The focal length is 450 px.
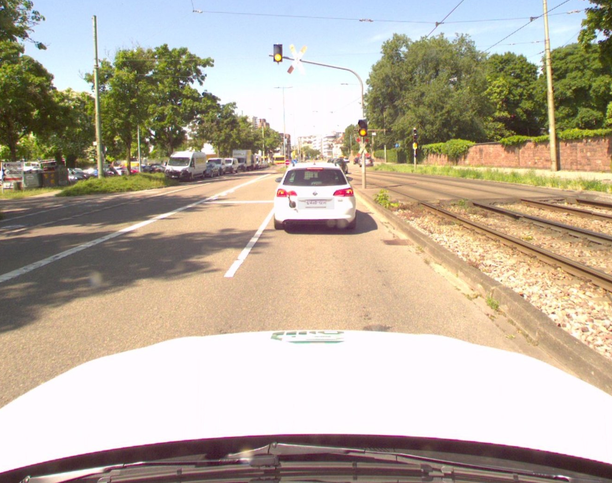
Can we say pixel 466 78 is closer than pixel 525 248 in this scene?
No

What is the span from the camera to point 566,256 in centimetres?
686

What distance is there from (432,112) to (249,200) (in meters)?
45.6

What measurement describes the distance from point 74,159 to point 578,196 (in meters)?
70.7

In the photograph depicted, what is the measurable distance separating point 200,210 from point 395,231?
22.4 ft

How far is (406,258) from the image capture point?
23.1 feet

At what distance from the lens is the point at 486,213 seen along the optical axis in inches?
473

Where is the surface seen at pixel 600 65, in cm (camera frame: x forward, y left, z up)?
(1912, -1307, 769)

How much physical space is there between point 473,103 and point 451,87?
3.38m

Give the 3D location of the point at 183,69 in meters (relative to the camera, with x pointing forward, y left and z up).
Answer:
(37.59, 10.77, 14.83)

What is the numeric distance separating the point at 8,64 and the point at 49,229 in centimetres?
2174

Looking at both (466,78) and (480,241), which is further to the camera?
(466,78)

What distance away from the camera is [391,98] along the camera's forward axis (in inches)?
2503

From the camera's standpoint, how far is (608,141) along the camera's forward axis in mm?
21840

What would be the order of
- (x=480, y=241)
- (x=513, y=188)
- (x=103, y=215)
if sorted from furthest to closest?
(x=513, y=188) → (x=103, y=215) → (x=480, y=241)

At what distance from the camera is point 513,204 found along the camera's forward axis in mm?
13622

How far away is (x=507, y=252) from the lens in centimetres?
713

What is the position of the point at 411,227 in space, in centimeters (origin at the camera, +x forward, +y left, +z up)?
(913, -211, 31)

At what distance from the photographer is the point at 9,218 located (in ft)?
49.5

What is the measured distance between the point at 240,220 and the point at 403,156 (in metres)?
62.5

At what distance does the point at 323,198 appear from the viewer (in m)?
9.13

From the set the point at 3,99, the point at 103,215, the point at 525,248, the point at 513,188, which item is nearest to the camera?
the point at 525,248

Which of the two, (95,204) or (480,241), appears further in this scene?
(95,204)
